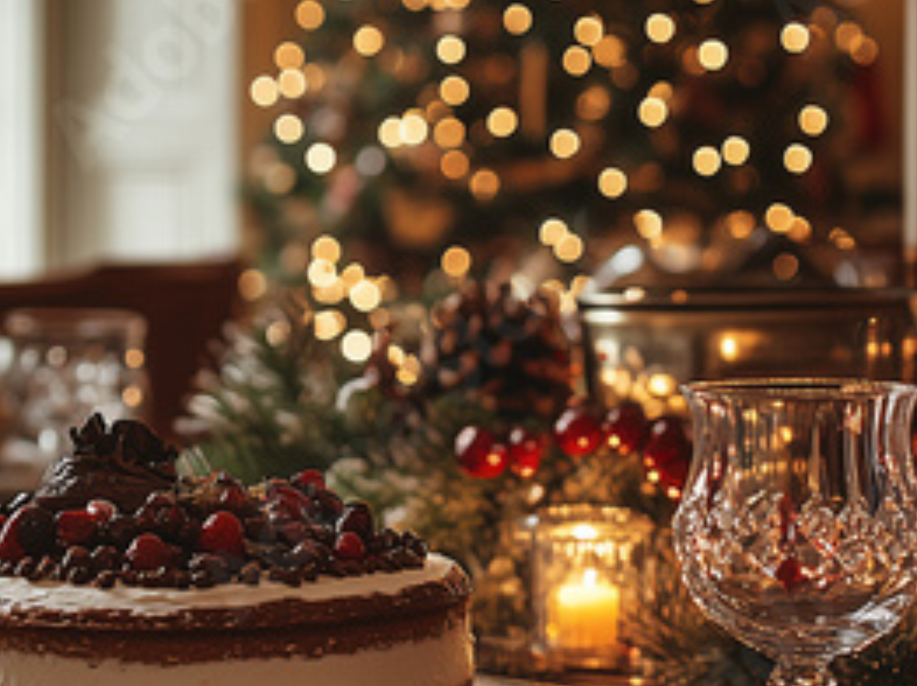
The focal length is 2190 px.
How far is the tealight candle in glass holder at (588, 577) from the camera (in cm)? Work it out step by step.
Opposite edges: (588, 504), (588, 669)
Real size ≈ 9.6 cm
Size in pixels = 669 - 504 = 165 px
Distance from the camera = focal length · real size / size in pixels = 2190 · 9.6 / 165 = 127.4 cm
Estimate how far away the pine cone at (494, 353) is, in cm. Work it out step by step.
Opposite edges: (422, 371), (571, 370)
Real size ≈ 10.3 cm
Size in pixels = √((571 - 422)² + (371 - 370)²) = 149 px
Distance from the camera = focal length · real size / size in pixels = 2190 · 10.3 / 149 = 151.4 cm
